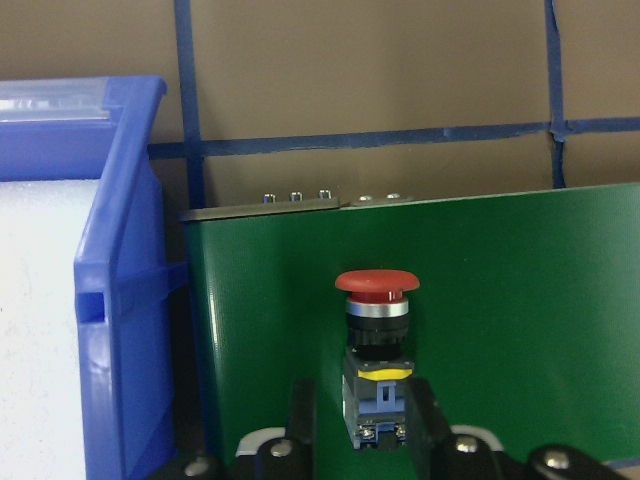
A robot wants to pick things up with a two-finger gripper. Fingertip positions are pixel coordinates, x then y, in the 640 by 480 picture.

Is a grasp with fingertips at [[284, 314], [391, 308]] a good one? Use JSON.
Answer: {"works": false, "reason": "finger_hits_object"}

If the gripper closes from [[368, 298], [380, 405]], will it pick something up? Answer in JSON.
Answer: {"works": false, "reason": "too_narrow"}

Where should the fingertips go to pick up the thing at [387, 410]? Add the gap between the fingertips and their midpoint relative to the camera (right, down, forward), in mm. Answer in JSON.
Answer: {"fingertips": [[321, 354], [426, 350]], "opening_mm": 52, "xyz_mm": [24, 55, 224]}

